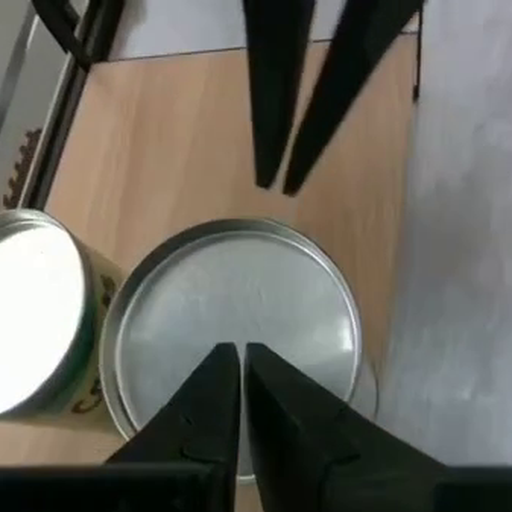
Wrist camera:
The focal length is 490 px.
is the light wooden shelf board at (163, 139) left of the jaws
Yes
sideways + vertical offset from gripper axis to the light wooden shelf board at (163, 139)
Left: 1.1 inches / up: 1.4 inches
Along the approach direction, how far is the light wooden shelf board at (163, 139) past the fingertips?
7.5 inches
